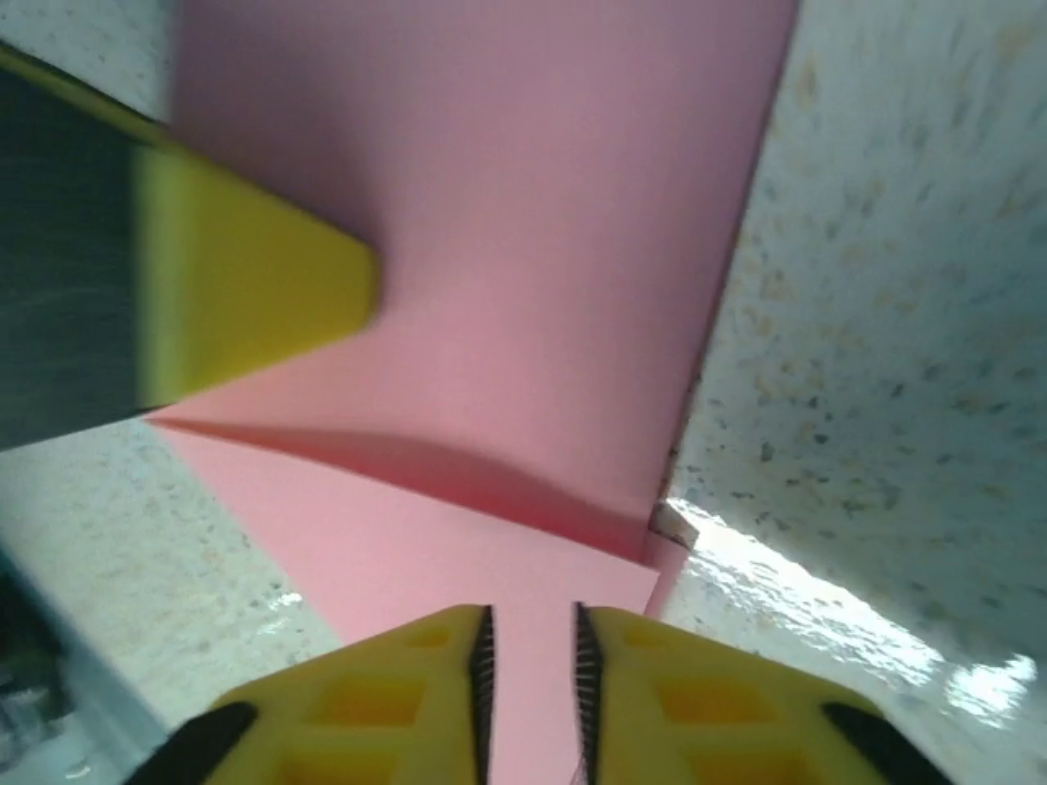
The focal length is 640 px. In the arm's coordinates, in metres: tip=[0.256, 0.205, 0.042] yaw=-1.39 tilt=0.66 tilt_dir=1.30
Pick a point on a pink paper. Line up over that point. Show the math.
Pink paper: pixel (540, 159)
Spot straight below the gripper: (645, 547)
Offset right in the image: about -0.022 m
Offset up in the image: about 0.073 m
Image right, in the arm's axes = (cos(yaw), sin(yaw)) = (cos(-1.39), sin(-1.39)) = (0.180, -0.984)
Image up, in the arm's axes = (-sin(yaw), cos(yaw)) = (0.984, 0.180)
Move = offset right * image right + offset up * image up = -0.022 * (0.180, -0.984) + 0.073 * (0.984, 0.180) = (0.068, 0.035) m
Goal = tip + move = (0.256, 0.205) + (0.068, 0.035) = (0.324, 0.240) m
Length of the move = sqrt(0.068^2 + 0.035^2) = 0.076 m
Already lined up (within 0.02 m)? 0.076 >= 0.02, so no
